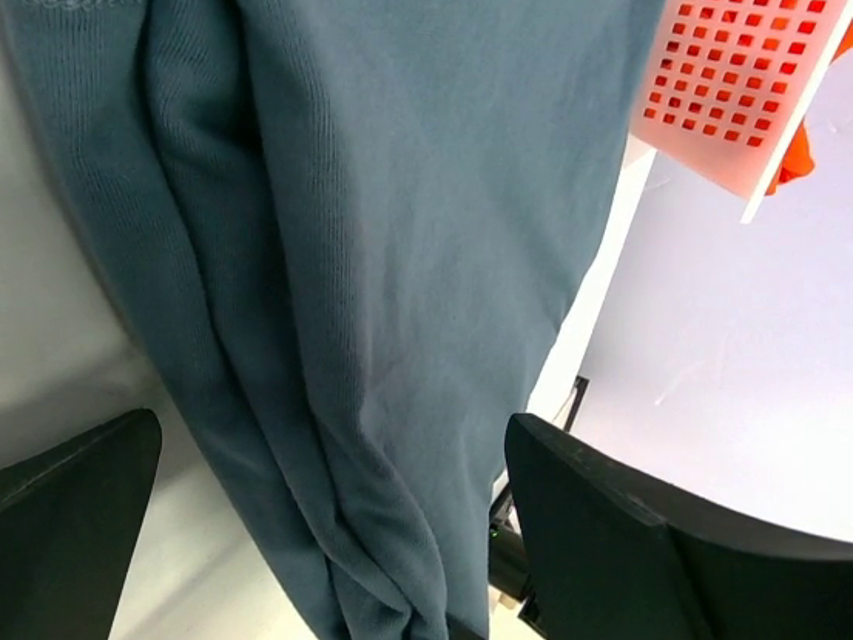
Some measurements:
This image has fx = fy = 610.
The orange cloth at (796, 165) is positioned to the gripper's right.
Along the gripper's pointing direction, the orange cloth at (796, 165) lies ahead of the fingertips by 28cm.
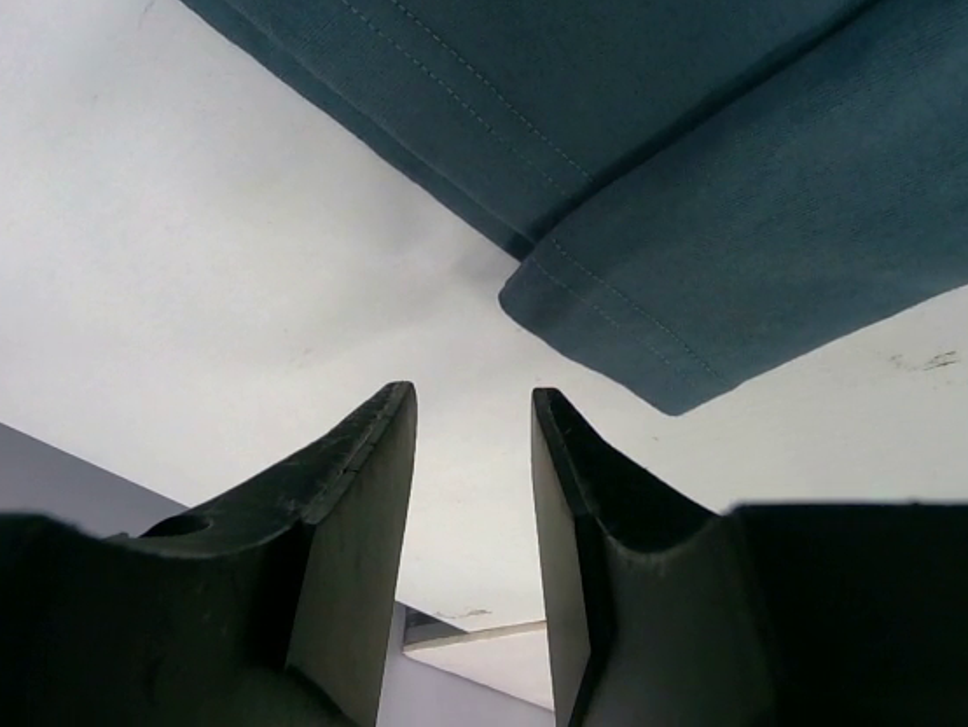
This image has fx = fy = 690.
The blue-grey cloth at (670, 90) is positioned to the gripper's right.
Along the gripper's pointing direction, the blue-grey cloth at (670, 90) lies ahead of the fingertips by 3cm.
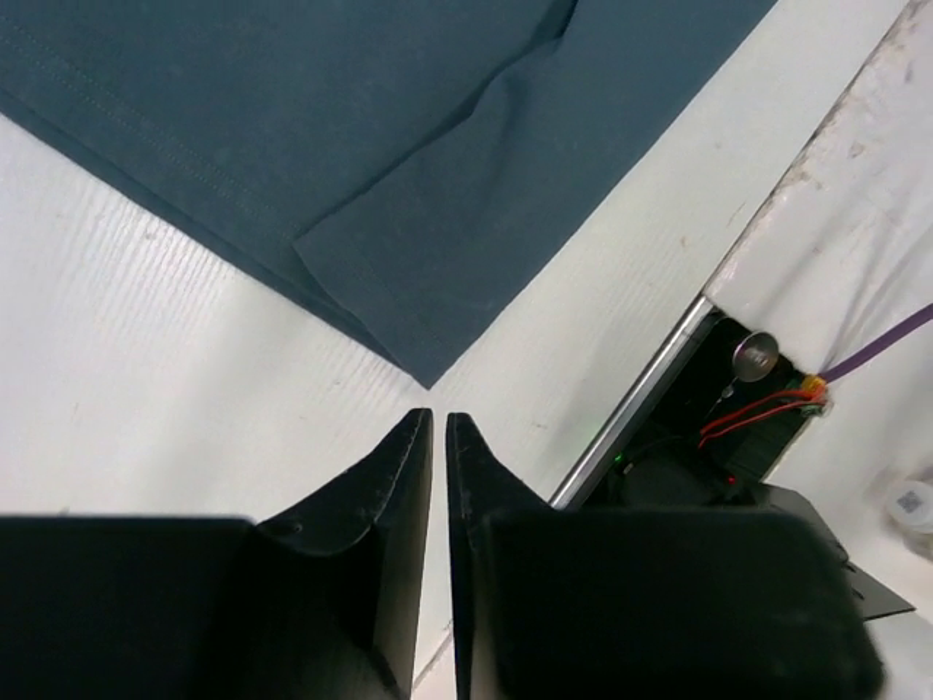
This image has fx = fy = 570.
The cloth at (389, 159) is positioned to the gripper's left.
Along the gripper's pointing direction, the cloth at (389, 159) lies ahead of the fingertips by 14cm.
